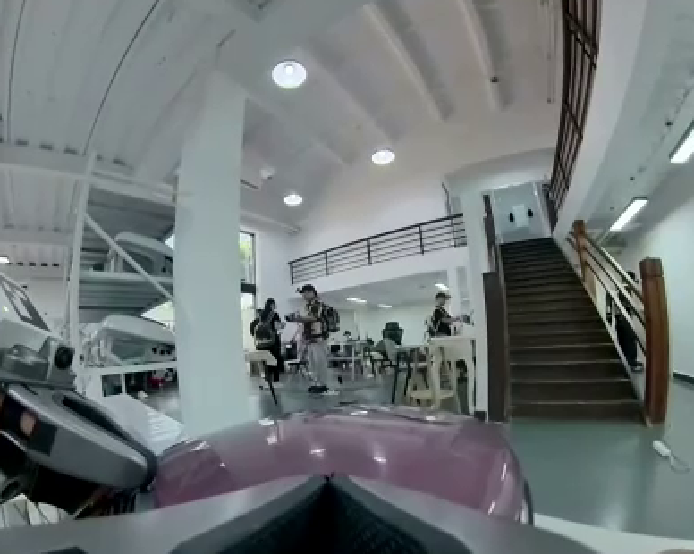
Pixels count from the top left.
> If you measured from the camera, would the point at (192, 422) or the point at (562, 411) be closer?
The point at (192, 422).
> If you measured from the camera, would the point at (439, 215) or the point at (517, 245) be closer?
The point at (517, 245).
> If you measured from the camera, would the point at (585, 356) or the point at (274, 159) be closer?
The point at (585, 356).
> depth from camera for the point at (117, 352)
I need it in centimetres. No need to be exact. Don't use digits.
Ninety-three centimetres.
